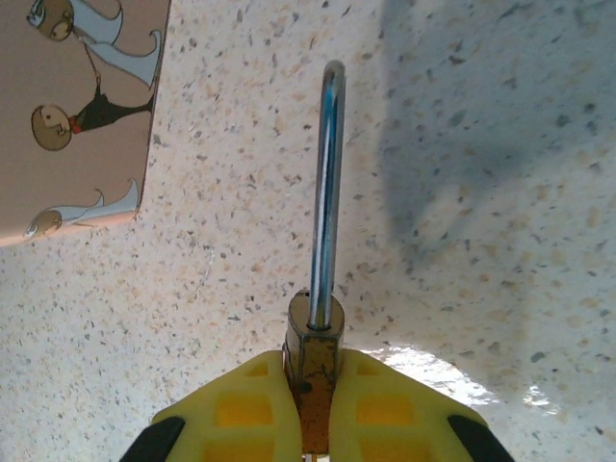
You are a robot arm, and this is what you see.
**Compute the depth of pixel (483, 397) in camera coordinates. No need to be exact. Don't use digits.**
Ten centimetres.

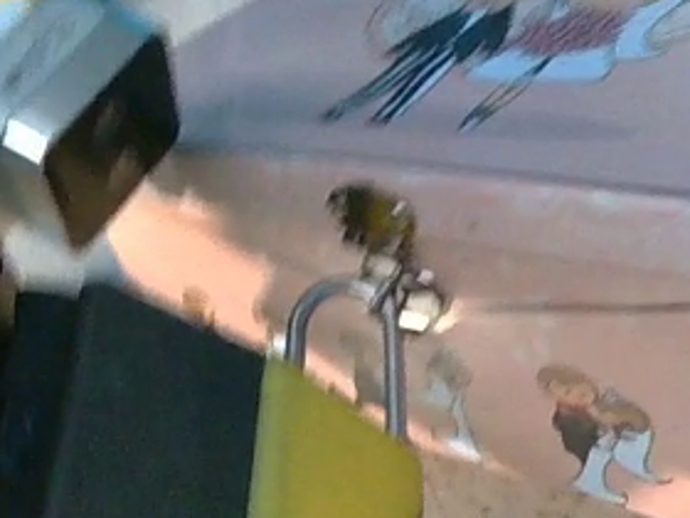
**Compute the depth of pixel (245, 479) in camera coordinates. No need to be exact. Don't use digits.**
Fifteen centimetres.

